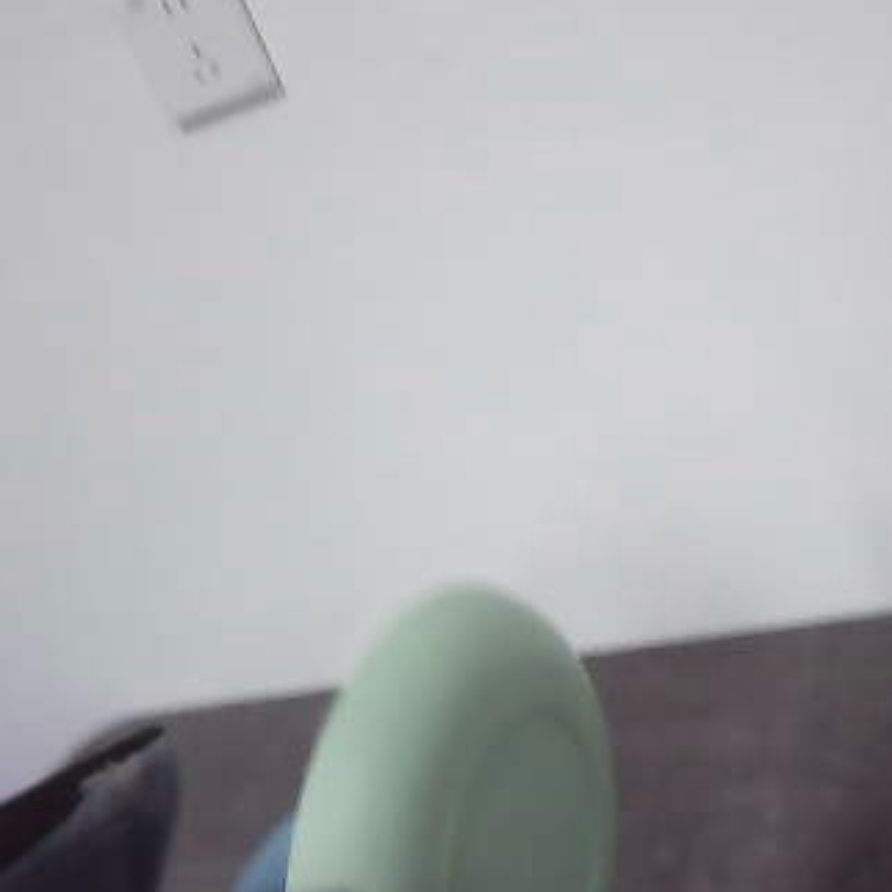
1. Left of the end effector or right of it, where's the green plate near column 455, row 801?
Should be left.
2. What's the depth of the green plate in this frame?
It's 0.384 meters away.
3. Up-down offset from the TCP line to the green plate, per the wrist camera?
Approximately 0.148 meters down.
